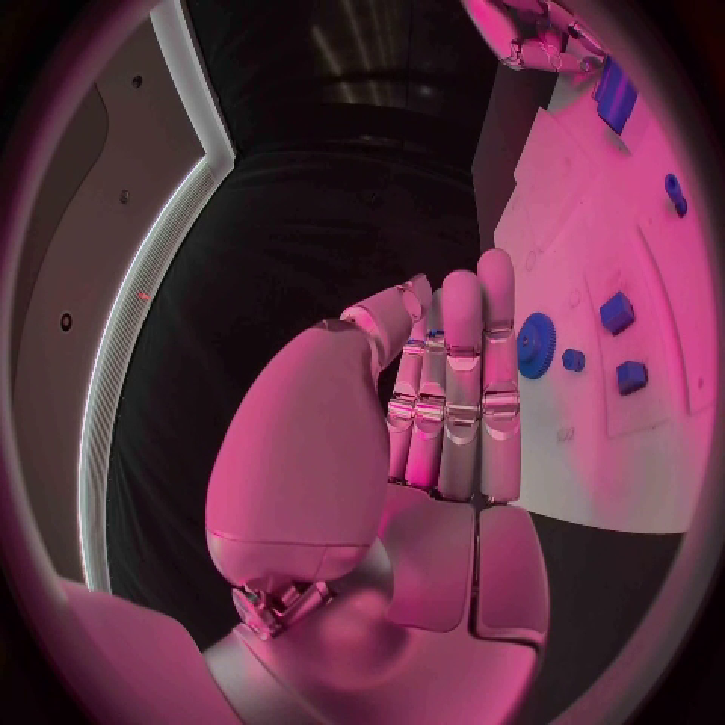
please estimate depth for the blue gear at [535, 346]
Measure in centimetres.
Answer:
16.9 cm
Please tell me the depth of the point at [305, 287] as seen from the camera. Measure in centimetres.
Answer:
71.6 cm
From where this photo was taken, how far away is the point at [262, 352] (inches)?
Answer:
25.8 in
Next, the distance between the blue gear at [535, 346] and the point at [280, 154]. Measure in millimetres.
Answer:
1684 mm
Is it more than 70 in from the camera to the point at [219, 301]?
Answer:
no
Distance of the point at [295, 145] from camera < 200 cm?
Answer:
yes
